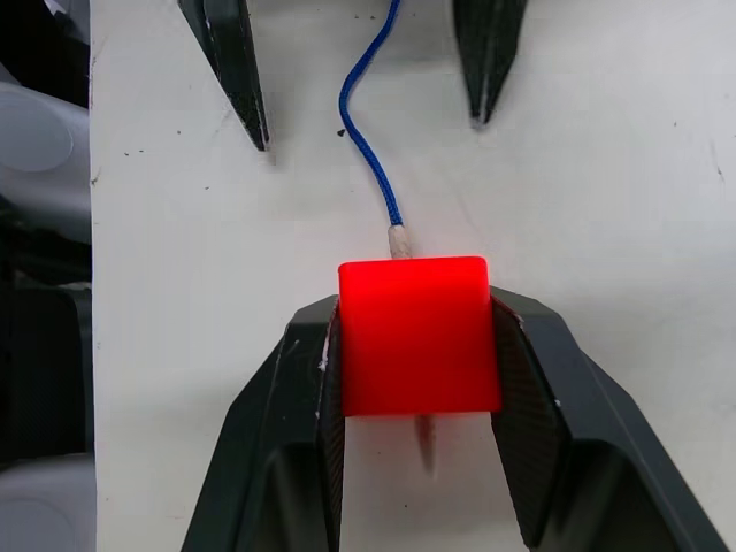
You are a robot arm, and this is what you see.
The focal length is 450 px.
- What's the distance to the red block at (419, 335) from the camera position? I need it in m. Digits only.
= 0.083
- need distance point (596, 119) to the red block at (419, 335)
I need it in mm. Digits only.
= 83
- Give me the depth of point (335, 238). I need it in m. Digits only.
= 0.116
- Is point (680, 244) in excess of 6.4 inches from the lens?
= No
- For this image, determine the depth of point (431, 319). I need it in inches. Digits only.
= 3.3
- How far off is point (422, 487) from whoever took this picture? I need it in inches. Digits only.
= 3.4
